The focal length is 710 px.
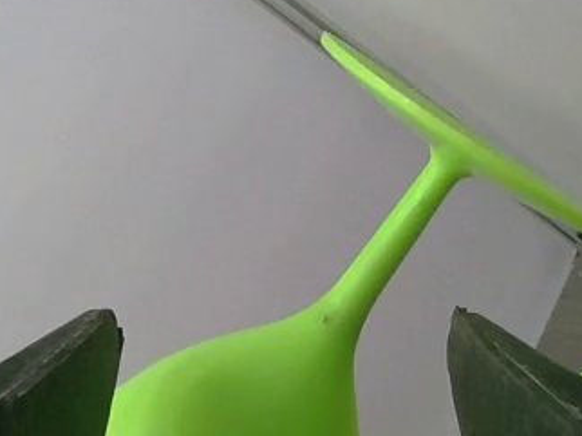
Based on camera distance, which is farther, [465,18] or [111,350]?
[465,18]

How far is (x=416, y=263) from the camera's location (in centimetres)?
94.3

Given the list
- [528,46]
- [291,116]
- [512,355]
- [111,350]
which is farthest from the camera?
[291,116]

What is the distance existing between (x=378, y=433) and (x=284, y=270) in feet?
0.802

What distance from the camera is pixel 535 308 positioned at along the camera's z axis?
1002mm

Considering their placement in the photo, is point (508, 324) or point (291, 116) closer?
point (291, 116)

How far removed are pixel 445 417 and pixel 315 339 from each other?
2.733ft

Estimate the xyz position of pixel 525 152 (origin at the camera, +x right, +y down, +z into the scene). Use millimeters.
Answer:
(308, -85, 936)

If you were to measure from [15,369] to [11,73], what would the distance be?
75.3 centimetres

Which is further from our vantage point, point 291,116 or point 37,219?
point 291,116

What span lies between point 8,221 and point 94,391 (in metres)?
0.694

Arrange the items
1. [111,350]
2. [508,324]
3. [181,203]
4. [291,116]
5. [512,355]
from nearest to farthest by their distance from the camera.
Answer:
[512,355], [111,350], [181,203], [291,116], [508,324]

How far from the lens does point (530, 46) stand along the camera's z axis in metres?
0.748

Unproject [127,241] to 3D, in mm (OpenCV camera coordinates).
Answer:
(-187, 27, 813)

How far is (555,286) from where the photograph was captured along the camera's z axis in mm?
1012

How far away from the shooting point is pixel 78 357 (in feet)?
0.403

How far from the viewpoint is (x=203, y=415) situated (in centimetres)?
15.1

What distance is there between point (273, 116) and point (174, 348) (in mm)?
307

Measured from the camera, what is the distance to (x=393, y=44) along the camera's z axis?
2.889ft

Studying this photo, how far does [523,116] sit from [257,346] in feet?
2.544

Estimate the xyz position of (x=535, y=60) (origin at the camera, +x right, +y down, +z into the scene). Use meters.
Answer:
(0.262, -0.168, 0.763)

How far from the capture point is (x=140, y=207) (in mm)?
822

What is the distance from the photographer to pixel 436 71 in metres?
0.878
